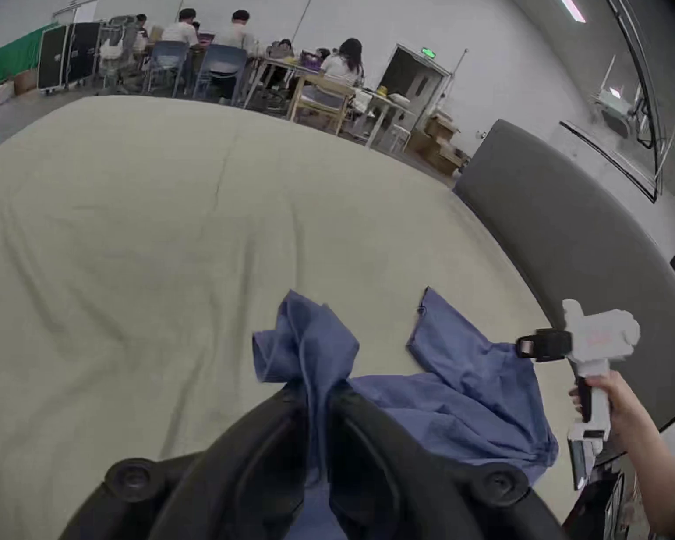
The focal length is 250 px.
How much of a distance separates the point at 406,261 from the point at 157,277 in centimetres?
43.6

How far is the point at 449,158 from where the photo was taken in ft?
15.168

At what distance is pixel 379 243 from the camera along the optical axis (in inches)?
19.75

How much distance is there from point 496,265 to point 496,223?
355mm

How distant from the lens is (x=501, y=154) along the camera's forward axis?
96.1 cm

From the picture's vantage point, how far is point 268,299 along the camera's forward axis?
0.976 ft

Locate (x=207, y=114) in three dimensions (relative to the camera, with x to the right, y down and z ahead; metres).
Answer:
(-0.455, -0.566, 0.700)

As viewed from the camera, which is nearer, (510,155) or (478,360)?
(478,360)

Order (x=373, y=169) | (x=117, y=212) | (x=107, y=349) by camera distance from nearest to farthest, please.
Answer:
1. (x=107, y=349)
2. (x=117, y=212)
3. (x=373, y=169)

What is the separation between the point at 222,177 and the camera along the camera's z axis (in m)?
0.442

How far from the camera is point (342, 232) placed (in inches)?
18.52

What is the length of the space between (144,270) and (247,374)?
0.178 m

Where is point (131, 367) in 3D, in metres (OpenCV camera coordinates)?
(-0.194, 0.093, 0.169)

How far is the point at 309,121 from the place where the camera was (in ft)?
10.111

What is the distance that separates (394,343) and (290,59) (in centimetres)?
376.6

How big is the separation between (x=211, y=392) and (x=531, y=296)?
995mm

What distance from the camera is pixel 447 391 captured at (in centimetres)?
29.5

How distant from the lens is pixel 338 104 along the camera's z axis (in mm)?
2269

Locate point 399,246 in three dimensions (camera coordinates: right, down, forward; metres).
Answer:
(0.135, -0.052, 0.531)

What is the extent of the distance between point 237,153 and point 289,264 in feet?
1.247

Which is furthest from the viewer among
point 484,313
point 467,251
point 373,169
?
point 373,169

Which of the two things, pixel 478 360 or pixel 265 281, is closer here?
pixel 265 281

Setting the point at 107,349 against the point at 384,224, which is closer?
the point at 107,349
